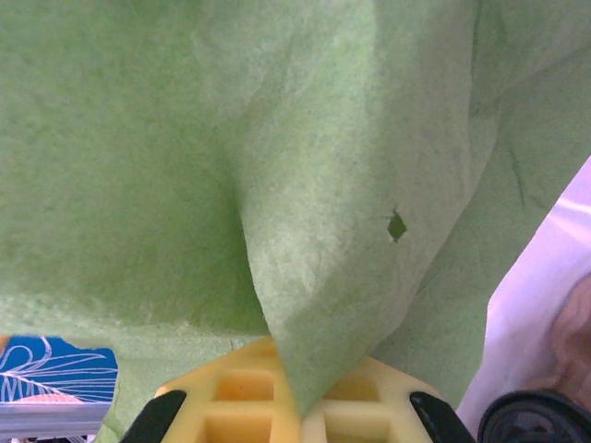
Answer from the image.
[request] From the viewpoint of this shot, is pixel 246,190 under 10 centimetres away? Reply YES or NO.
[reply] YES
[request] Need depth of pixel 429,292 from the camera. In cm, please. Leave out the unit.
[reply] 10.7
[request] What is the depth value of pixel 261,190? In cm, please. Leave out the unit.
[reply] 7.0
